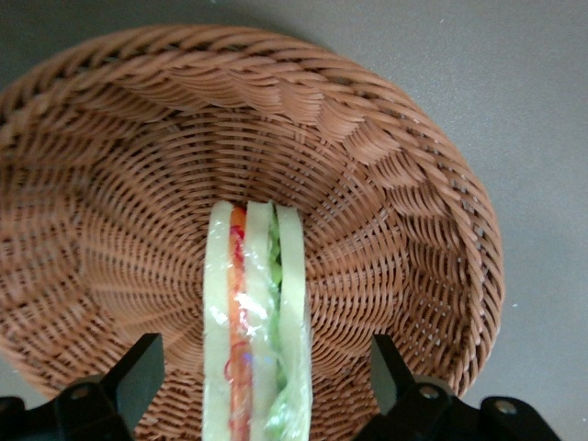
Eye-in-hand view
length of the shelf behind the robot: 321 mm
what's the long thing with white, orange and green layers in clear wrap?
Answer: a wrapped sandwich
Judging from the image, how far is the round reddish-brown basket near [387, 166] from the sandwich near [257, 322]?
Answer: roughly 98 millimeters
How far is the point at [424, 361] to the point at [23, 314]?
Answer: roughly 250 millimeters
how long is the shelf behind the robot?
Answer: 321 mm
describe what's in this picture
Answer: A plastic-wrapped sandwich sits in a round brown woven basket on a grey surface, with two black gripper fingers at the bottom edge.
Tell me how far into the scene the sandwich near [257, 322] sits, measured from the camera.
Answer: roughly 167 millimeters
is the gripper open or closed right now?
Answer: open
